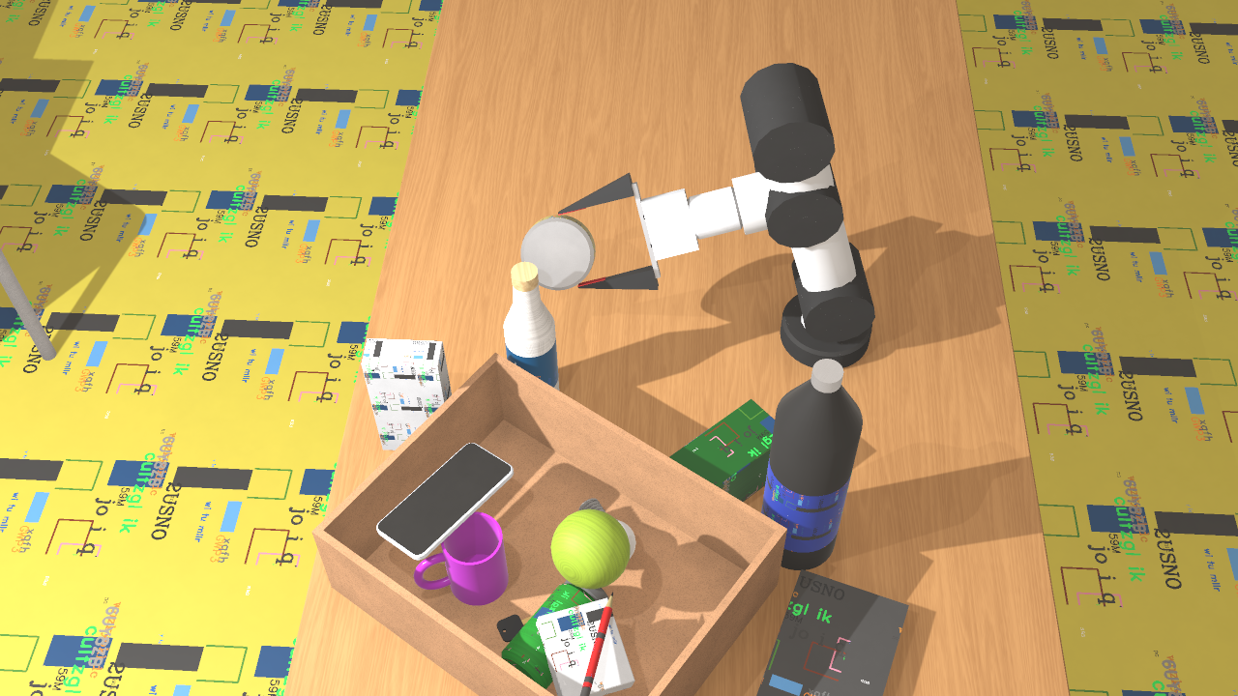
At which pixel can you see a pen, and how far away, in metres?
(597, 648), 1.341 metres

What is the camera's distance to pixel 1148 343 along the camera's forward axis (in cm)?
267.0

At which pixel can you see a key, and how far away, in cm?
(511,626), 145.2 cm

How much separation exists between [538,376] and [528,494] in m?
0.14

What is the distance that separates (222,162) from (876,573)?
2045 mm

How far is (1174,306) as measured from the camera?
2.73 metres

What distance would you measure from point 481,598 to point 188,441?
4.167 feet

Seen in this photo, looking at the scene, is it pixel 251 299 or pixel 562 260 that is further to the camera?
pixel 251 299

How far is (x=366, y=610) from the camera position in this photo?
1464mm

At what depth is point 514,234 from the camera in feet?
6.01

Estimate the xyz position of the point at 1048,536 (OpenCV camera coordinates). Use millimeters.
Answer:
(774, 339, 2392)

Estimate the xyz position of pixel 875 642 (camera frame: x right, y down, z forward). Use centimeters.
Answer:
(27.4, 31.5, 141.9)

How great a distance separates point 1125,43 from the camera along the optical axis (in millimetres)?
3266

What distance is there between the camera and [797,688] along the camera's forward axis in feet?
4.55

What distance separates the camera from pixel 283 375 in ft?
8.64

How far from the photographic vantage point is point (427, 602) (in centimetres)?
147.4

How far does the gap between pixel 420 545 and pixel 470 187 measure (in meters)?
0.65

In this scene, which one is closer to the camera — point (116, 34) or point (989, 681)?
point (989, 681)

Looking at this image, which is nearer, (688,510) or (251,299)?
(688,510)
